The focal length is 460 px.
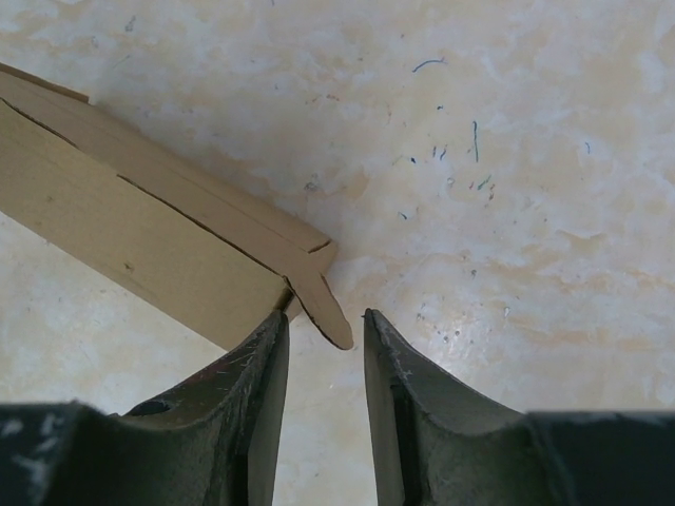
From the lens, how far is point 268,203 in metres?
0.278

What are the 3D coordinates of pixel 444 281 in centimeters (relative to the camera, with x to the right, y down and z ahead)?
(6.4, 1.7, 27.3)

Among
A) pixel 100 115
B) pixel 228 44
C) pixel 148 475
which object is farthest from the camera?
pixel 228 44

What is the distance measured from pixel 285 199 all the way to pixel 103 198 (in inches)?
4.42

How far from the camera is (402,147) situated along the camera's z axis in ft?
0.903

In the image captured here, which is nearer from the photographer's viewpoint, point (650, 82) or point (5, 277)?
point (650, 82)

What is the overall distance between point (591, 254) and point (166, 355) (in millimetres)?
265

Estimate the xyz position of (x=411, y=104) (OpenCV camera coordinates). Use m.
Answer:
(0.045, -0.089, 0.275)

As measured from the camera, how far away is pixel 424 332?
10.77 inches

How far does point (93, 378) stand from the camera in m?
0.285

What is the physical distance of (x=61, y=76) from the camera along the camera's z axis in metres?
0.287

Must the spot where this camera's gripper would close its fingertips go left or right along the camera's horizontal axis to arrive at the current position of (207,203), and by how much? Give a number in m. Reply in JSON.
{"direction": "left", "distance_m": 0.054}

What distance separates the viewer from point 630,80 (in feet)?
0.880

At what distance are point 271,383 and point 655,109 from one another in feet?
0.936

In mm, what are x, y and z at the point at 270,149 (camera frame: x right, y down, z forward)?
(-41, -63, 280)

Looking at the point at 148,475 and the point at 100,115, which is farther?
the point at 100,115

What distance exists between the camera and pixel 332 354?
0.908ft

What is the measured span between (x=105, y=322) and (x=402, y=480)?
10.45 inches

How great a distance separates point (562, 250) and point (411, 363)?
0.687 feet

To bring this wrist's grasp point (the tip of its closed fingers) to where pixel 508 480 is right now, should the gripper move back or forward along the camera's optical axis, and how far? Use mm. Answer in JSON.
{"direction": "back", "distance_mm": 111}

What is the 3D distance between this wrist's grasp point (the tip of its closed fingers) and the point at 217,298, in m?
0.059

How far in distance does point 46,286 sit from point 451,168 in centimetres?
26.3

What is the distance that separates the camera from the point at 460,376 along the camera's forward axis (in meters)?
0.272

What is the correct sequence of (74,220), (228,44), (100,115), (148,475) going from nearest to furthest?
(148,475)
(74,220)
(100,115)
(228,44)

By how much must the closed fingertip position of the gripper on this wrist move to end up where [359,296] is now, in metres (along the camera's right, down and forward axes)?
(0.017, 0.005, 0.127)

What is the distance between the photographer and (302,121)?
0.914 ft
